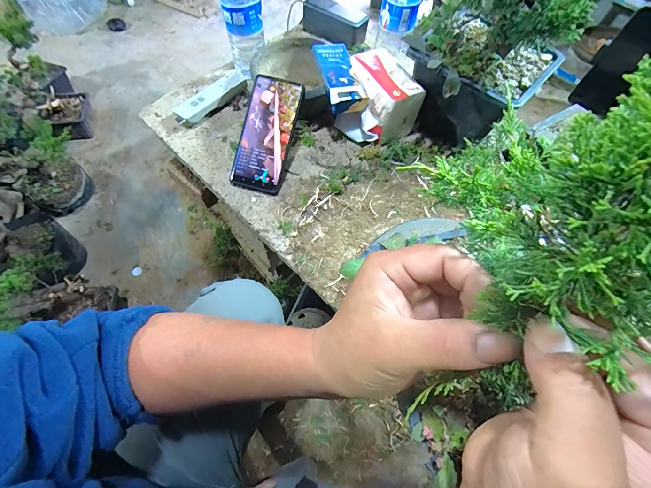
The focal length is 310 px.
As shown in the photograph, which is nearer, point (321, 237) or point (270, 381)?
point (270, 381)

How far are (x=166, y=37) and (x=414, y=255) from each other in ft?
6.310

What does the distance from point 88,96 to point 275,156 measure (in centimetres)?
140.8

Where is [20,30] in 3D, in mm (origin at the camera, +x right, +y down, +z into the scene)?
(-1252, -876, 1289)

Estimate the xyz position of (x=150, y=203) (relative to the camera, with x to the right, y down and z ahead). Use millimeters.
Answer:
(-687, -158, 1234)

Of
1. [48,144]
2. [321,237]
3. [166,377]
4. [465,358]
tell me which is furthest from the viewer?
[48,144]

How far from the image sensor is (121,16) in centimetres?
158.2

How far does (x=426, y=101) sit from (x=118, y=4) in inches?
74.63

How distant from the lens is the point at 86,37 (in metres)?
1.562

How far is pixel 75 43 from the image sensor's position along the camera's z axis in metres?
1.556

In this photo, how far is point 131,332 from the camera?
0.272 m

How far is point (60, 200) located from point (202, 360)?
1264mm

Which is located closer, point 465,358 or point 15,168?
point 465,358

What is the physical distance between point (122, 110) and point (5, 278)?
1.026 meters

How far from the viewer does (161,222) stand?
1196 mm

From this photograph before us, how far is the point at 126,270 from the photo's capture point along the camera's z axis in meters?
1.123

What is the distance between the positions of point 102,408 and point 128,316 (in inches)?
2.83

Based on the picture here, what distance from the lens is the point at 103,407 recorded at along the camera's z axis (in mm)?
250

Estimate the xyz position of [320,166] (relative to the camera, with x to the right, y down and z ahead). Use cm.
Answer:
(-0.8, -12.5, 50.4)

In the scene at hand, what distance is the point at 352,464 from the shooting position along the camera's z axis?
0.884m

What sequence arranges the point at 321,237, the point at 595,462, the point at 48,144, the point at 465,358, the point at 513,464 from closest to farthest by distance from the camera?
the point at 595,462 < the point at 513,464 < the point at 465,358 < the point at 321,237 < the point at 48,144

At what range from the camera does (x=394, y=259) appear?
0.641 ft

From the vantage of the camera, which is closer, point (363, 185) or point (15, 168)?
point (363, 185)
